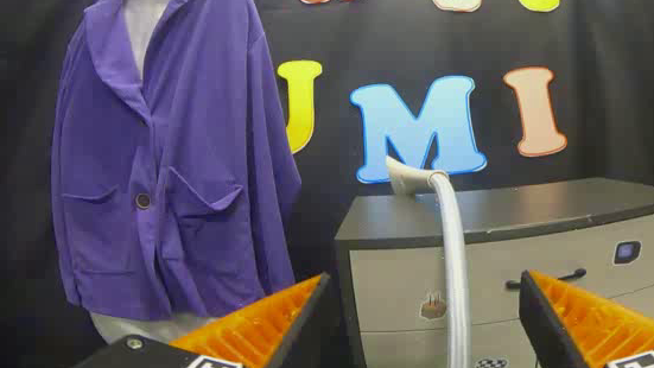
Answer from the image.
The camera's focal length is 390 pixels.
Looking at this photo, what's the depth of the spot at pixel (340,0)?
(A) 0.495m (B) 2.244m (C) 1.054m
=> C
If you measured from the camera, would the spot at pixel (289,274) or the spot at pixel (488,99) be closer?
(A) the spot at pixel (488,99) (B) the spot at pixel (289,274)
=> B
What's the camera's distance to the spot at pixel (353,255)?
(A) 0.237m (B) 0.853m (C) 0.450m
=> C
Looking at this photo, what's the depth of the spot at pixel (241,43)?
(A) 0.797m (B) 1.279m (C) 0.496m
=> C
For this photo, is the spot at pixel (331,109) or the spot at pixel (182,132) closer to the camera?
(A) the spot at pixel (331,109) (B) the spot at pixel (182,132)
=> B
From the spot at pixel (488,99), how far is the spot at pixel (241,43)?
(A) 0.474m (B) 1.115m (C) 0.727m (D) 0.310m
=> C
